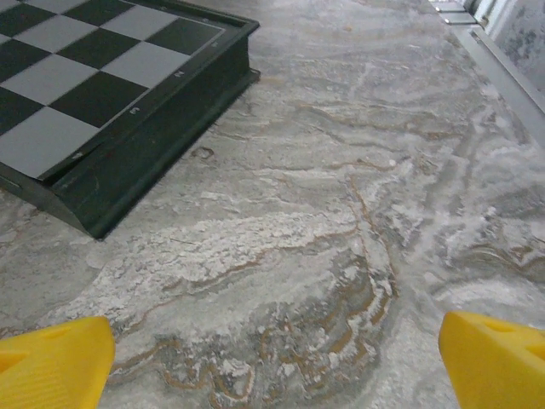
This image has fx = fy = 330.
the checkered board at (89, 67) offset from fingertips (cm): 11.4 left / 6.2 up / 15.2 forward
